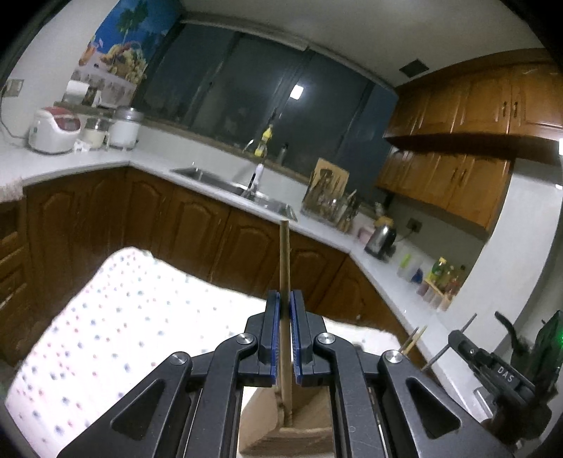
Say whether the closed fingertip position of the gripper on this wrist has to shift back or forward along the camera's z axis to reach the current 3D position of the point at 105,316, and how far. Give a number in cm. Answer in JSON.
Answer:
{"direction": "forward", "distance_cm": 9.2}

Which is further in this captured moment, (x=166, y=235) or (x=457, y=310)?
(x=166, y=235)

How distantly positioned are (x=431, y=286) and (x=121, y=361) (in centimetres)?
120.9

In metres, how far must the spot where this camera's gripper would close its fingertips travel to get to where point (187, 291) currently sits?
0.308

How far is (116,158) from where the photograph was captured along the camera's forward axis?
855 millimetres

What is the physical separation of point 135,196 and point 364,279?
1.315m

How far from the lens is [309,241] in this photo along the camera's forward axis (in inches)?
46.86

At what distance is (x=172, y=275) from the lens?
387 mm

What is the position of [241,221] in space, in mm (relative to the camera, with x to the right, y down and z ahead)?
(-226, -106, 1117)

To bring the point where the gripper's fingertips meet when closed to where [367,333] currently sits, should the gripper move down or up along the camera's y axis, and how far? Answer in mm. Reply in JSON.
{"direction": "down", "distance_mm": 199}

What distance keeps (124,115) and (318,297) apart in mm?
1813

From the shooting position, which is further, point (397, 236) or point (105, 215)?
point (397, 236)

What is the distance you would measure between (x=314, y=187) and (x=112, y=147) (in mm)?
1455

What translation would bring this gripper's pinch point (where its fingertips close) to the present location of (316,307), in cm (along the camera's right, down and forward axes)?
(20.6, 39.3, 122.2)

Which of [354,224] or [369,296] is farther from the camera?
[354,224]

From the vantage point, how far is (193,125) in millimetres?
1532

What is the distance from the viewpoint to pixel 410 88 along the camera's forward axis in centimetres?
127.0

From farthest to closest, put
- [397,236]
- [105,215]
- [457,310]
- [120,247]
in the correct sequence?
[397,236] → [120,247] → [105,215] → [457,310]

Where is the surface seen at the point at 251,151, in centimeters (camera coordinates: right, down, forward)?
(-25.5, -68.5, 154.6)

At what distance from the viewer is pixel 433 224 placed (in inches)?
50.49

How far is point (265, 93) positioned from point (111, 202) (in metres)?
1.430

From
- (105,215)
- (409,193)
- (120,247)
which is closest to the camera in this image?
(105,215)

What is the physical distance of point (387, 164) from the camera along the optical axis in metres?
1.638

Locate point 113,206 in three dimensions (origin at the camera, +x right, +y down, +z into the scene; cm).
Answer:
(-100.2, -20.5, 96.0)

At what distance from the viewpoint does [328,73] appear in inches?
57.82

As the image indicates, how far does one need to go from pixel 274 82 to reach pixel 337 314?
182.0 cm

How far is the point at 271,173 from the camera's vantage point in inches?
61.71
